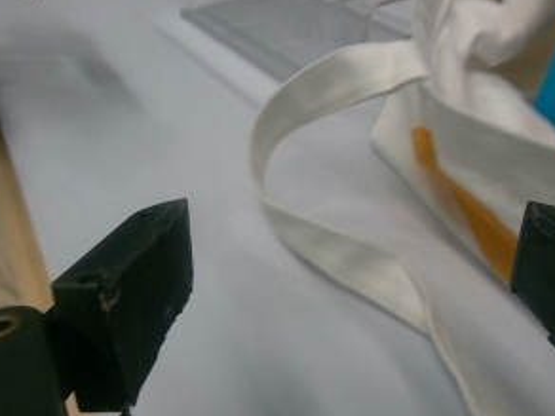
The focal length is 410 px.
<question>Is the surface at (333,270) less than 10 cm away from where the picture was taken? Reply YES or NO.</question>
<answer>NO.</answer>
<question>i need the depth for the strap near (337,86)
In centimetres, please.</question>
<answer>17.3</answer>
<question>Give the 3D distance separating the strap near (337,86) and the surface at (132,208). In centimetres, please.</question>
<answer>13.4</answer>
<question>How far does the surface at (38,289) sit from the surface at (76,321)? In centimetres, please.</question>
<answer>16.2</answer>
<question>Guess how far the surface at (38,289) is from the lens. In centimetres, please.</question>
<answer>20.3</answer>
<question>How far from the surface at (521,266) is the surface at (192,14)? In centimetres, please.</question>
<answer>44.7</answer>
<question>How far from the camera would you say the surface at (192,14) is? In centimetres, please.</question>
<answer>44.8</answer>
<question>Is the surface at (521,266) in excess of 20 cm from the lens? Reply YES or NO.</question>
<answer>NO.</answer>
